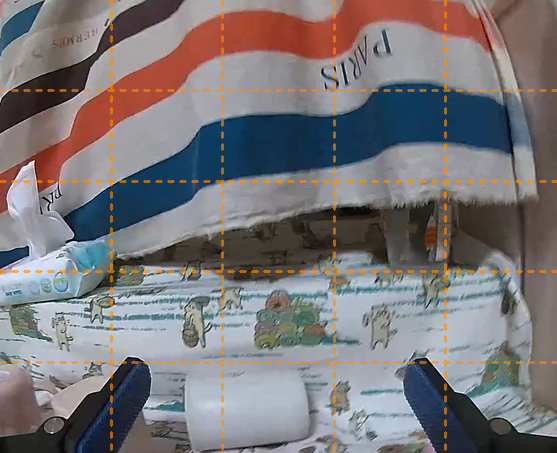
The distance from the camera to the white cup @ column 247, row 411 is 231 mm.
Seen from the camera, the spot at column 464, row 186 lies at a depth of 252 mm.
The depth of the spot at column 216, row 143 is 294 mm.
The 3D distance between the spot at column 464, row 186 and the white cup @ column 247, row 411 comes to 287 mm.
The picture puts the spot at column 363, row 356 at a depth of 306 mm.
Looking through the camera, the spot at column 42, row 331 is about 315 mm away.
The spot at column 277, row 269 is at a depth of 395 mm.
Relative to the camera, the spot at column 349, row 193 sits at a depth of 346 mm.
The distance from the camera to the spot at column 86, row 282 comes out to 340 mm.
